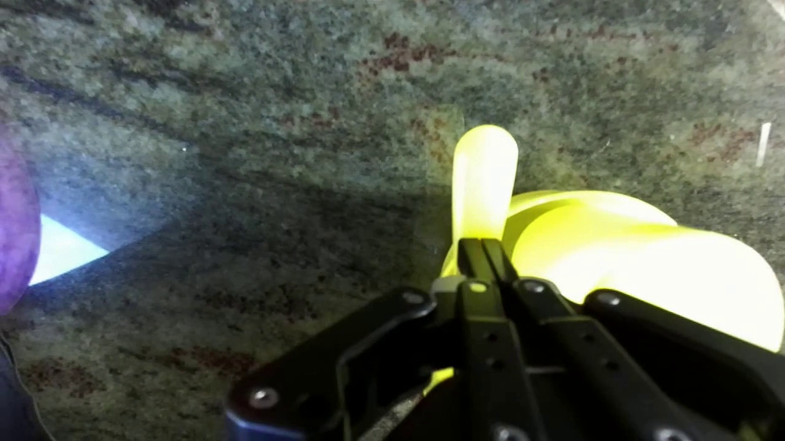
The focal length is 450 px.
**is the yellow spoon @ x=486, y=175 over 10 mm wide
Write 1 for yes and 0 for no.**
1

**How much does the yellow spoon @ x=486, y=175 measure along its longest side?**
Approximately 41 mm.

